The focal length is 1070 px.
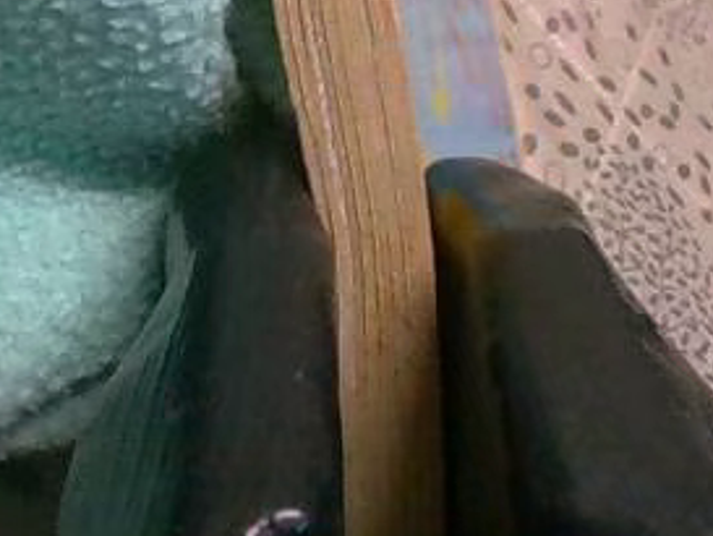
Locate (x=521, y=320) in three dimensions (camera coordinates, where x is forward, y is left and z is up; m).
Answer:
(0.069, -0.010, -0.003)

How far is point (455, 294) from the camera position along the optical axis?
0.075 m

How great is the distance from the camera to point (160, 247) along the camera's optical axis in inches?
3.26

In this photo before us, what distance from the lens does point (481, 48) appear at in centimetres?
15.7

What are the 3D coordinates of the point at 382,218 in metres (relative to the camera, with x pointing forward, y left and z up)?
(0.079, -0.002, 0.004)

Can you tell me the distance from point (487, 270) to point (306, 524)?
2.2 cm

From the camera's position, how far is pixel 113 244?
0.275 ft

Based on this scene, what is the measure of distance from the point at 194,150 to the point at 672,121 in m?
0.265

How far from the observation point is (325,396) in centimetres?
6.6

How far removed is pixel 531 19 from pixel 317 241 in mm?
227

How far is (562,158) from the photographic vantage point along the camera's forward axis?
0.269 m

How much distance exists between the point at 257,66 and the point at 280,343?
0.025m

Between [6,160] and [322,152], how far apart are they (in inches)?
0.95

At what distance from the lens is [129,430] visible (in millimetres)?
63

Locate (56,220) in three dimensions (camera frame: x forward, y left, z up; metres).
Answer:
(0.082, 0.023, 0.004)

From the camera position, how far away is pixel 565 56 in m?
0.292

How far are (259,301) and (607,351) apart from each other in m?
0.022

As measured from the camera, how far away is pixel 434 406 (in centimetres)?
7.8
